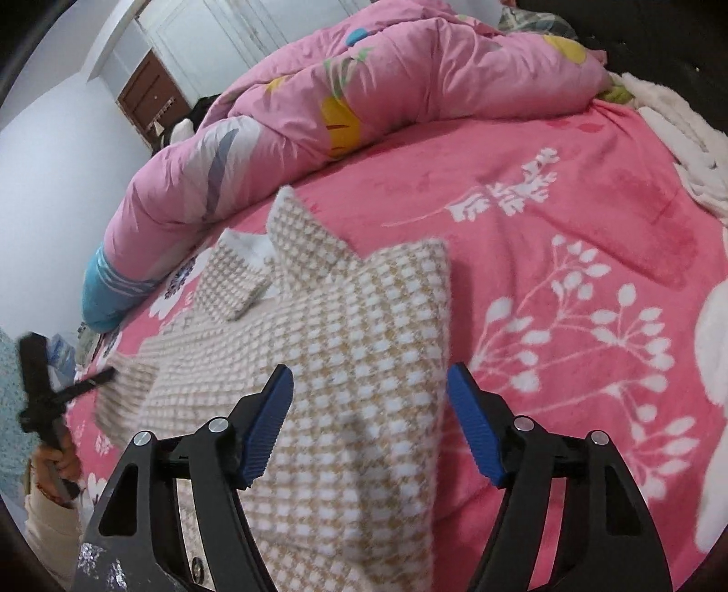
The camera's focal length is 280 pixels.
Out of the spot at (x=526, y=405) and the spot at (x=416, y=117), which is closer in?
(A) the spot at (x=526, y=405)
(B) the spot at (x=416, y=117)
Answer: A
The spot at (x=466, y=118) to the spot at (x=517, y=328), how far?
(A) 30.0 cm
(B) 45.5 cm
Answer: B
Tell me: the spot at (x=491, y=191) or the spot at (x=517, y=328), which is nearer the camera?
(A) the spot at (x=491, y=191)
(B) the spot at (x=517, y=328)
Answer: B
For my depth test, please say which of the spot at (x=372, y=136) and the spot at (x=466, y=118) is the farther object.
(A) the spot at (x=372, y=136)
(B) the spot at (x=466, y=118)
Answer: A
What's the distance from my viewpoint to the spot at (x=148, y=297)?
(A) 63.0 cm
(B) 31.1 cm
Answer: A
